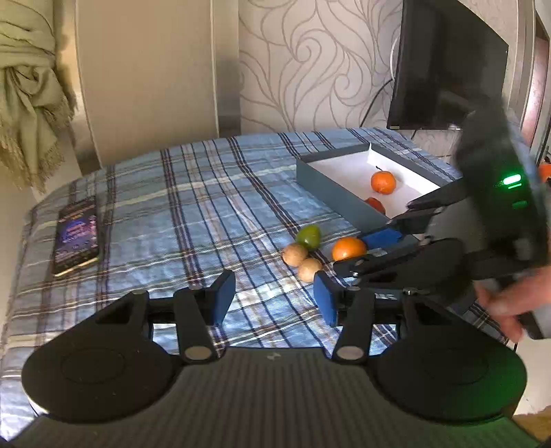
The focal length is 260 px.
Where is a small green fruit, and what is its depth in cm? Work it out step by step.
Pixel: (309, 235)
Edge pixels: (300, 229), (319, 243)
Span in the image = √((319 − 300)² + (243 − 229)²) = 24 px
Physical span ≈ 2.5 cm
Distance = focal length × physical span / span in the image = 260 × 2.5 / 24 = 27.1 cm
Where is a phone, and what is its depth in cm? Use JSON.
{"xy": [77, 244], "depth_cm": 25.8}
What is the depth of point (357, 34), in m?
0.561
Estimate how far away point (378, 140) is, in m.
0.550
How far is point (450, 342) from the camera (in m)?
0.055
